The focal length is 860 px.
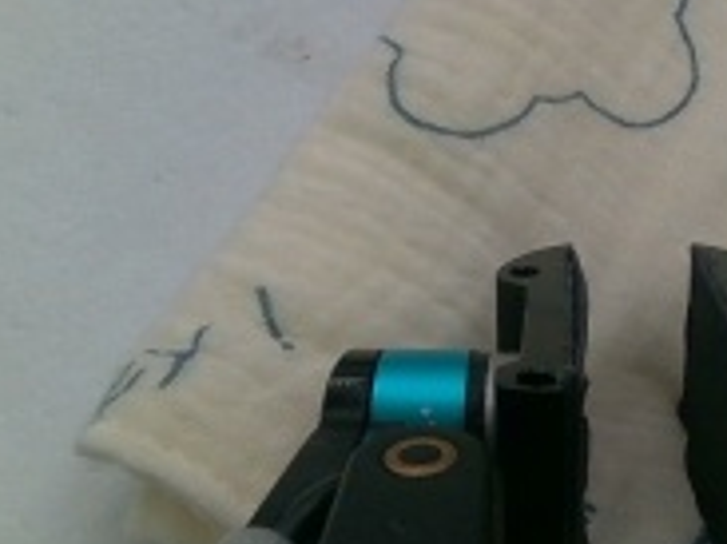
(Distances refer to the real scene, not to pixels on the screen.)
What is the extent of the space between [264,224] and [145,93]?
0.05m

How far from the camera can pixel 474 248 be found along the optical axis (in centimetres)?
10.7

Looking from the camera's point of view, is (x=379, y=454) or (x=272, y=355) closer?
(x=379, y=454)

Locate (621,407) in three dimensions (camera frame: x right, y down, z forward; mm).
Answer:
(29, 15, 94)

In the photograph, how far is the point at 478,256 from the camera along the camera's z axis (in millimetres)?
106

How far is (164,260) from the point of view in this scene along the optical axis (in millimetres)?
130

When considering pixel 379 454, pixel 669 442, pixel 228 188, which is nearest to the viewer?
pixel 379 454

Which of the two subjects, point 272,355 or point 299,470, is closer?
point 299,470

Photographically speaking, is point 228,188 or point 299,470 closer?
point 299,470

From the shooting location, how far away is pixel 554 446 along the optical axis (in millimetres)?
73

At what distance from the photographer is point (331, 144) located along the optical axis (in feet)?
0.37

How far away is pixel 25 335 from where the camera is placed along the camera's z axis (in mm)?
126

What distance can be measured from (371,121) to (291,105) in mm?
33

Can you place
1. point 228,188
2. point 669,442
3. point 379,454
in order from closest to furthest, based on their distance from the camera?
1. point 379,454
2. point 669,442
3. point 228,188

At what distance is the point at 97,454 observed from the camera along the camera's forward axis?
0.316ft

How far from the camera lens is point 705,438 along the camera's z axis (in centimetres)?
8.4

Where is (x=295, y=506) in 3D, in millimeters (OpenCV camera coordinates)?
(-5, 19, 72)

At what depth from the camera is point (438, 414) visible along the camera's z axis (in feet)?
0.26

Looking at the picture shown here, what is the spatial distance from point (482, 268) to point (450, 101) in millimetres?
25

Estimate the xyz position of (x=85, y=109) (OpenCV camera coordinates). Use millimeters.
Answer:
(-42, -25, 147)

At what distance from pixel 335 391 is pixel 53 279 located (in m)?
0.06

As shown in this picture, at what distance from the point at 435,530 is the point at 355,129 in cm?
6.4

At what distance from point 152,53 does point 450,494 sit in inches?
4.31
